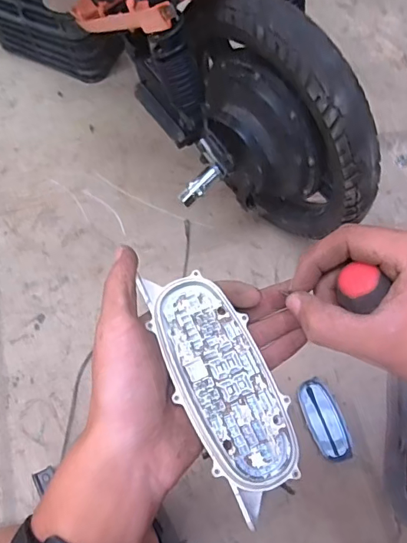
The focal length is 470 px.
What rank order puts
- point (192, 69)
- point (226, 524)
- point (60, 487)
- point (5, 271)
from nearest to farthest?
point (60, 487) < point (192, 69) < point (226, 524) < point (5, 271)

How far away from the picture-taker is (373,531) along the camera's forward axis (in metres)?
0.665

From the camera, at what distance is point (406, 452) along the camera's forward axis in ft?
2.178

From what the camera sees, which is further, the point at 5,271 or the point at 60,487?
the point at 5,271

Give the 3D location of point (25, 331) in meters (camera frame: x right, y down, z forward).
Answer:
(-0.309, 0.105, 0.808)

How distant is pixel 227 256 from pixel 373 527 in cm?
49.3

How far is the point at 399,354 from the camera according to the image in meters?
0.237

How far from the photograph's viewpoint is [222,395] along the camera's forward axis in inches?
10.05

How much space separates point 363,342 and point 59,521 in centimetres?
17.8

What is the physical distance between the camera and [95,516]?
0.226 meters

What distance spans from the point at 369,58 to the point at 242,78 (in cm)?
54.1

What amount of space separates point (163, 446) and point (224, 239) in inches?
25.33

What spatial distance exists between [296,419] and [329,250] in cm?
53.7

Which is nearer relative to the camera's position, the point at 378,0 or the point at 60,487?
the point at 60,487

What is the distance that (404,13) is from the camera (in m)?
1.095

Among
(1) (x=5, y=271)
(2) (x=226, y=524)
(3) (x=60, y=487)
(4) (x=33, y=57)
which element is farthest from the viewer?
(4) (x=33, y=57)

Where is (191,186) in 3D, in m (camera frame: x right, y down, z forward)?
(-0.018, -0.121, 0.693)

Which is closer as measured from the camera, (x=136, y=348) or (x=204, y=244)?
(x=136, y=348)

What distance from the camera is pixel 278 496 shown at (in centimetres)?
68.6

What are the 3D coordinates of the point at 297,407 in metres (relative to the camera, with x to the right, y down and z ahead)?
(0.150, 0.217, 0.736)

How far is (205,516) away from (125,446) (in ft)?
1.730

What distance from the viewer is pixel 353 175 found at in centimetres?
59.0

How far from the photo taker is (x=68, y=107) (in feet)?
3.309
